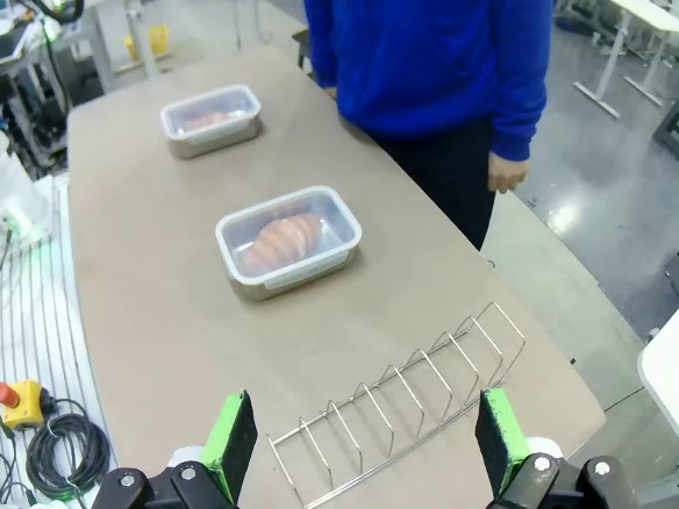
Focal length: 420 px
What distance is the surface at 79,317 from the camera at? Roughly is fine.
28 in
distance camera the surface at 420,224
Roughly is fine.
27 in
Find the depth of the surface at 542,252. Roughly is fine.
71 in
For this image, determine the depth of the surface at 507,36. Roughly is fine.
21 in
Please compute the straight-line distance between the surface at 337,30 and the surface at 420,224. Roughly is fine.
15 in
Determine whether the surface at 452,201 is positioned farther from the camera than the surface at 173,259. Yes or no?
Yes
